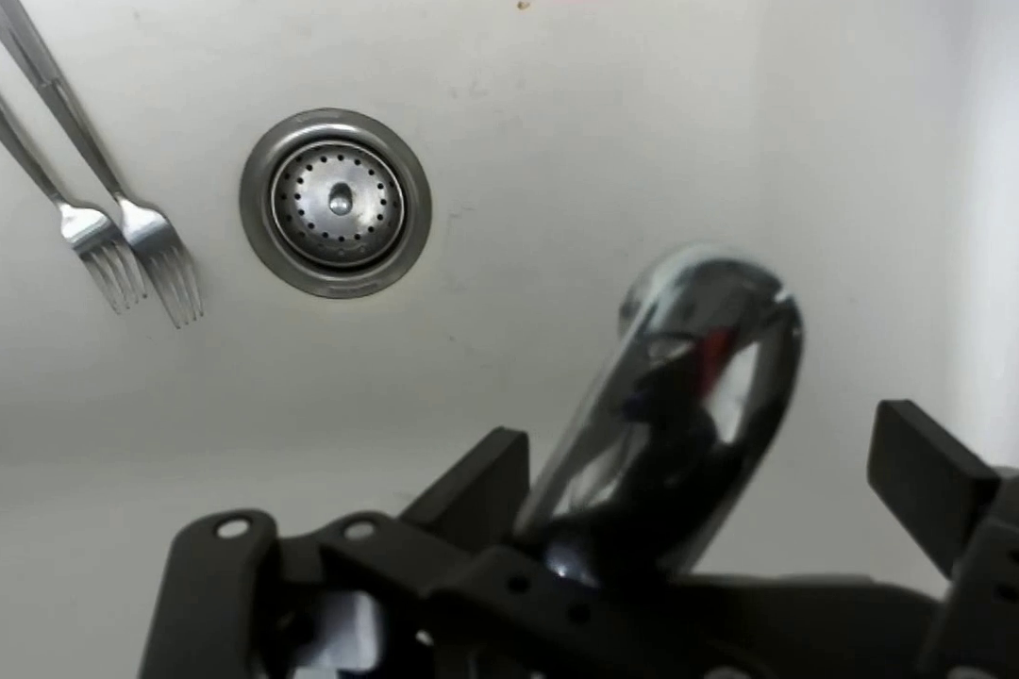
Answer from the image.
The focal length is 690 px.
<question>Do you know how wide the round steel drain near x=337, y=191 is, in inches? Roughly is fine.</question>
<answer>4 inches</answer>
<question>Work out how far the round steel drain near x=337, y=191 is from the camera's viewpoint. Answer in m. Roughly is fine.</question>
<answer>0.43 metres</answer>
